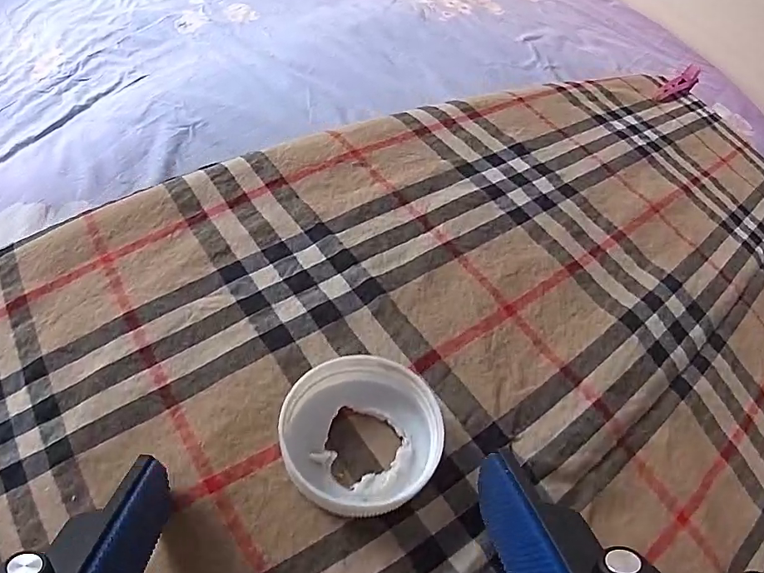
Operator: Which has the larger distance to the camera, the torn white lid at x=386, y=390 or the purple sheet at x=136, y=40?
Robot: the purple sheet
